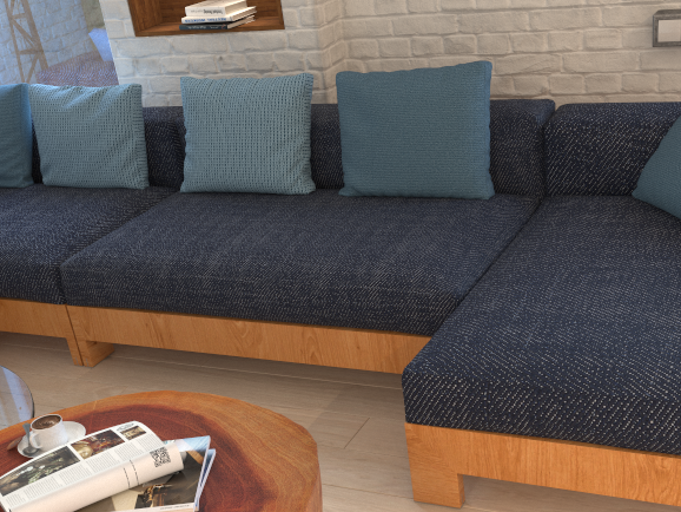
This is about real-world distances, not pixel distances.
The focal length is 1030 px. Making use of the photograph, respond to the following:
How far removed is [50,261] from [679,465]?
7.19ft

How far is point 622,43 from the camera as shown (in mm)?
3600

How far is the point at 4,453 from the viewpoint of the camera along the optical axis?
2196 mm

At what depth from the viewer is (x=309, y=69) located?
3971 millimetres

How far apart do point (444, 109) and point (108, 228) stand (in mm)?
1277

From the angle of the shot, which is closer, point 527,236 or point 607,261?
point 607,261

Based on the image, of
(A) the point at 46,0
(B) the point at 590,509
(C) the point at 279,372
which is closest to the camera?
(B) the point at 590,509

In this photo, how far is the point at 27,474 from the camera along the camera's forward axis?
1.98 metres

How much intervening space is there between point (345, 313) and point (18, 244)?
130cm

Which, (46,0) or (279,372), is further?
(46,0)

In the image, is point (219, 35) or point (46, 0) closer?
point (219, 35)

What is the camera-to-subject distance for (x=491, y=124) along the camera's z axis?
3.44 m

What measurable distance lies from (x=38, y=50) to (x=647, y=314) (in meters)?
3.37

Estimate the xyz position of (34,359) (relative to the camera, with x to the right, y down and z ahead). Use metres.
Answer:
(-1.10, 0.37, 3.72)

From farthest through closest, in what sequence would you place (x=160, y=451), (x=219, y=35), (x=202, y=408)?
(x=219, y=35) > (x=202, y=408) > (x=160, y=451)

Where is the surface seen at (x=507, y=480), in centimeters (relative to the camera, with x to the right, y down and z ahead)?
(40, 54, 242)

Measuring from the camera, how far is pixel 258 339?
319 centimetres

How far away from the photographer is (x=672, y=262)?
2698 mm

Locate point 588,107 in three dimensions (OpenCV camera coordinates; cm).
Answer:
(79, -46, 337)

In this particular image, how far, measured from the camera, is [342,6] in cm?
401

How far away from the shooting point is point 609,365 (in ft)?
7.48

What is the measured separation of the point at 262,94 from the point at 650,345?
182 centimetres

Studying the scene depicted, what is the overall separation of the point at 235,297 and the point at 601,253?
109cm
